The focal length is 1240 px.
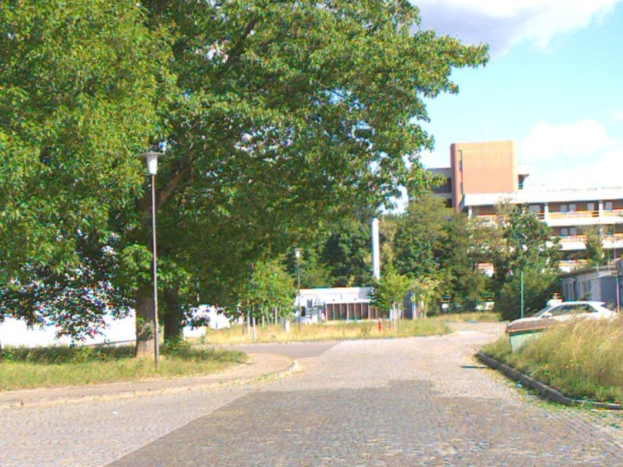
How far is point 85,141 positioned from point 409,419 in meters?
11.2

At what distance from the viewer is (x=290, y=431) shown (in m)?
16.0

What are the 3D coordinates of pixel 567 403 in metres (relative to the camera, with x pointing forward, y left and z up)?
(20.84, -4.28, -2.71)

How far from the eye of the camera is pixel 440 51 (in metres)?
33.6

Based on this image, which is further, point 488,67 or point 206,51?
point 206,51

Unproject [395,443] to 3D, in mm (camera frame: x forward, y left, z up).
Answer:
(14291, -966, -2314)

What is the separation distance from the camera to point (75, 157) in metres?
23.8

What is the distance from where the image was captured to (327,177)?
3663 centimetres

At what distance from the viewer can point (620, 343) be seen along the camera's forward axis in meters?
21.1

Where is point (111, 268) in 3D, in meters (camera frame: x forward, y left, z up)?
(38.56, 6.24, -1.03)

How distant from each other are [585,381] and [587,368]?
2.62 ft

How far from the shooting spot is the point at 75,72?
74.0ft

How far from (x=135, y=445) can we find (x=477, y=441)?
13.4ft

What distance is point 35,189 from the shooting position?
24487mm

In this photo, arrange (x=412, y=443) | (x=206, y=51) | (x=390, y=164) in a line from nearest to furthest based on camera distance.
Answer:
(x=412, y=443) → (x=390, y=164) → (x=206, y=51)

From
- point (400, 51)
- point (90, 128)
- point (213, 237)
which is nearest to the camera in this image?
point (90, 128)

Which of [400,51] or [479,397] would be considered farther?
[400,51]

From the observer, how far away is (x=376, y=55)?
3353 cm

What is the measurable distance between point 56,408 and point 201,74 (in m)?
16.4

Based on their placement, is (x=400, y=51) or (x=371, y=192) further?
(x=371, y=192)

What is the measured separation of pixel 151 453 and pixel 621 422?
652cm

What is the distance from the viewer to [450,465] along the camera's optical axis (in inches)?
480

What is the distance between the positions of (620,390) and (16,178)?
35.4ft
